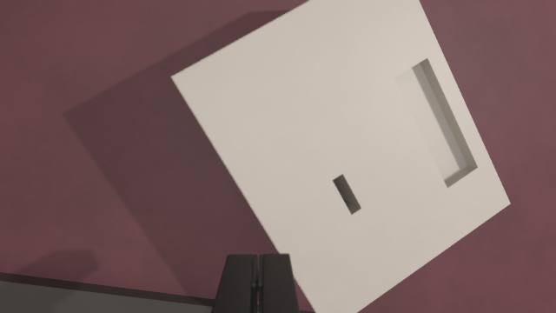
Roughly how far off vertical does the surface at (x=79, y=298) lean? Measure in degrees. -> 90°
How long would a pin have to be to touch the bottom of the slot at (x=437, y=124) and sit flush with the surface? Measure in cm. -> 0.7 centimetres
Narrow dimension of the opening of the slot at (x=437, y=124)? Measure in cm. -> 1.9 centimetres
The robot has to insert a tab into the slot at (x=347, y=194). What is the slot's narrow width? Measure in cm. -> 0.5 centimetres
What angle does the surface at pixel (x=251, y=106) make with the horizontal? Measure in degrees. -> 0°
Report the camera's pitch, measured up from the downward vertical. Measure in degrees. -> 13°
